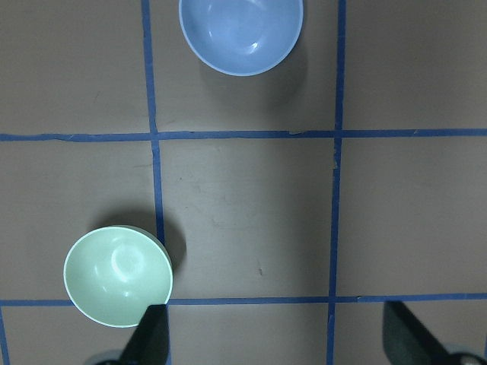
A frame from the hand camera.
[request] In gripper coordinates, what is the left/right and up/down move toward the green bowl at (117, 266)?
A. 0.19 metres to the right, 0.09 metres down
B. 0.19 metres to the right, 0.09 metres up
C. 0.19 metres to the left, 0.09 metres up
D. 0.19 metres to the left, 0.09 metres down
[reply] D. 0.19 metres to the left, 0.09 metres down
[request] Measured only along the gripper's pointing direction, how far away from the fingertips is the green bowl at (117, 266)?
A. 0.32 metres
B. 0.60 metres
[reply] A. 0.32 metres
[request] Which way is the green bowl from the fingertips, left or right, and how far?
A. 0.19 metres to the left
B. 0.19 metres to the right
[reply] A. 0.19 metres to the left
